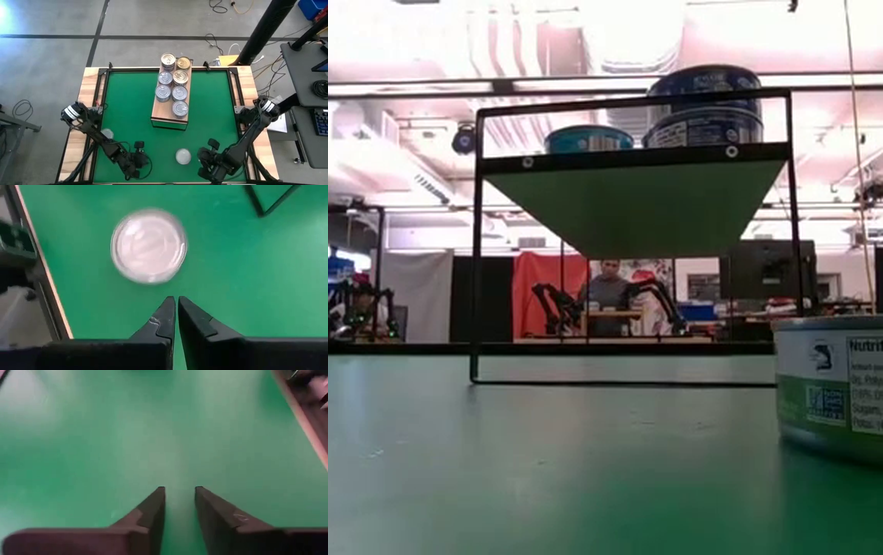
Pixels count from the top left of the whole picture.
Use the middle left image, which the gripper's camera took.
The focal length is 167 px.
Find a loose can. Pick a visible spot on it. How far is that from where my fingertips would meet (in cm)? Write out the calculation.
Where the fingertips would meet: pixel (180, 306), depth: about 10.9 cm
Loose can: pixel (148, 245), depth: about 21.9 cm
Ahead = object depth - fingertip depth = 21.9 - 10.9 = 11.0 cm
Right of the fingertips: about -3.1 cm
Down from the fingertips: about -6.1 cm
Straight-line distance = sqrt(ahead^2 + right^2 + down^2) = sqrt(11.0^2 + (-3.1)^2 + (-6.1)^2) = 13.0 cm
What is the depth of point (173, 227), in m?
0.223
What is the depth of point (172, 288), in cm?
21.3
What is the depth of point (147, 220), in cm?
22.5
